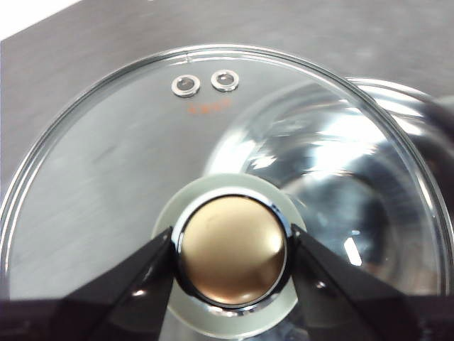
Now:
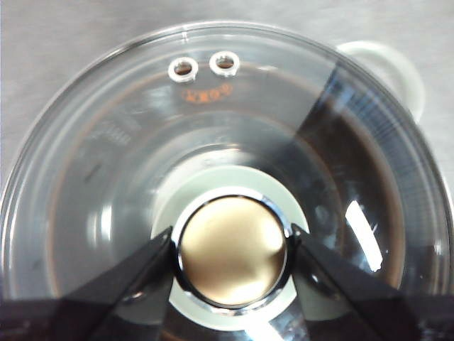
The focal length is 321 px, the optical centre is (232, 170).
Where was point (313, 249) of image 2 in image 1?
on the gripper
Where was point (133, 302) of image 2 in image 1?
on the gripper
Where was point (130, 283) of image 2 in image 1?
on the gripper
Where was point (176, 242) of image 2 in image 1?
moved
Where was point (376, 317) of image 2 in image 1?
on the gripper
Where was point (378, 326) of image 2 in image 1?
on the gripper
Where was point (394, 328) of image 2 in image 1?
on the gripper
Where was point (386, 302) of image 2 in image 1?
on the gripper
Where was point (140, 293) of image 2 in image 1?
on the gripper
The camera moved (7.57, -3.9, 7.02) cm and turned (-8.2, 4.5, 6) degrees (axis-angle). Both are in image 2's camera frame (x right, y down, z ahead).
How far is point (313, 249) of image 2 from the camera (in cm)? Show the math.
In image 1: it moves with the camera, so can't triangulate
Depth: about 10.7 cm
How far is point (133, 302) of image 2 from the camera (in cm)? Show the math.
In image 1: it moves with the camera, so can't triangulate
Depth: about 9.2 cm
